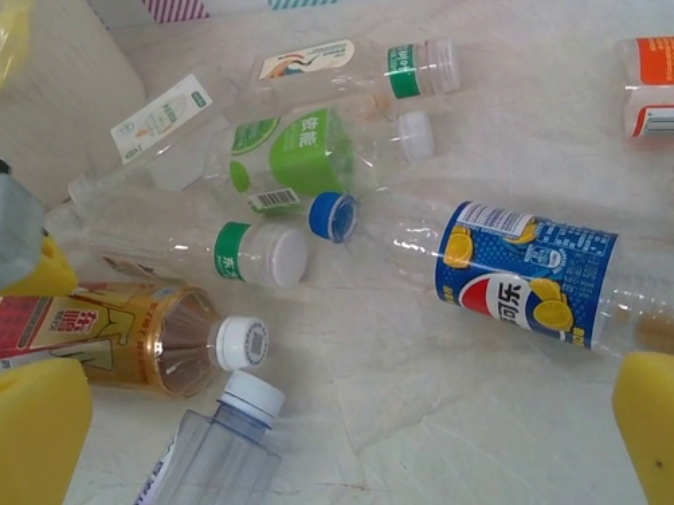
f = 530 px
Prompt: Would pulling the white cap at [247, 394] toward the blue-labelled bottle at [608, 293] mean dragging it to the right in the image?
Response: Yes

Prompt: If the camera image is displayed rotated a half-turn, which side, left or right, would the white cap at [247, 394] be on relative to the blue-labelled bottle at [608, 293]?
Response: Right

